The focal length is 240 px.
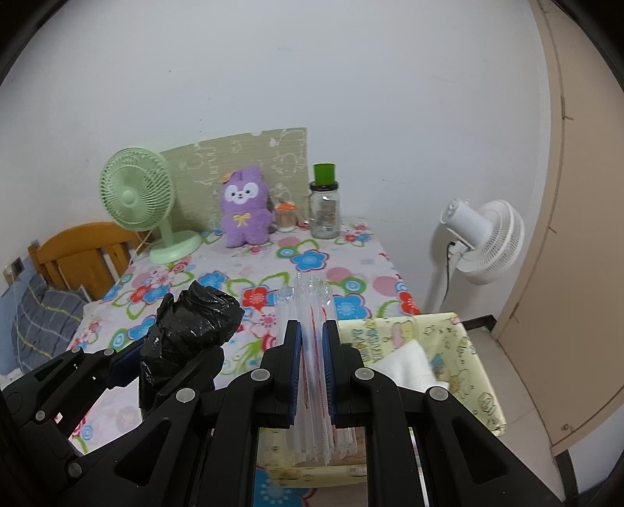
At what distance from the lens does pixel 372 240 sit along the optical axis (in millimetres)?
599

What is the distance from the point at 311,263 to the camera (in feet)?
1.719

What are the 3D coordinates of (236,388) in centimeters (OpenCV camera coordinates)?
(-2.5, 4.0, 7.1)

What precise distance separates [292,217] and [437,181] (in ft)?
1.617

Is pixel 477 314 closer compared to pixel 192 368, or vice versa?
pixel 192 368

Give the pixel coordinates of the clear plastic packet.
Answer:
(307, 307)

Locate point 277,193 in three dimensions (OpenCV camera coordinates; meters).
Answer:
(-0.098, -0.219, 0.684)

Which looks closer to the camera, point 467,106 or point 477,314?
point 467,106

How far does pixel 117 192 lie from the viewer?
1.317 feet

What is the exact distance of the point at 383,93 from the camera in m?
0.530

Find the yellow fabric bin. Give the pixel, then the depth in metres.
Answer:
[463, 351], 0.200 metres

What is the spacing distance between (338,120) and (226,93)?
0.329 metres

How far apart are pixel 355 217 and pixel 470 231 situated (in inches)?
14.18

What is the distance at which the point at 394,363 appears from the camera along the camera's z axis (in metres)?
0.231

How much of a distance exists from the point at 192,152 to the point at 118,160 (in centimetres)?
25.3

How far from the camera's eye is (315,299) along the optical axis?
14.5 centimetres

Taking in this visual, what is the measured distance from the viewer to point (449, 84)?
0.493m

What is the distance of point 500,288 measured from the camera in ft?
3.178

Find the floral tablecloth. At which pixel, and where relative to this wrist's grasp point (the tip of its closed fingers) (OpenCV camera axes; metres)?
(249,268), offset (-0.134, -0.033, 0.389)
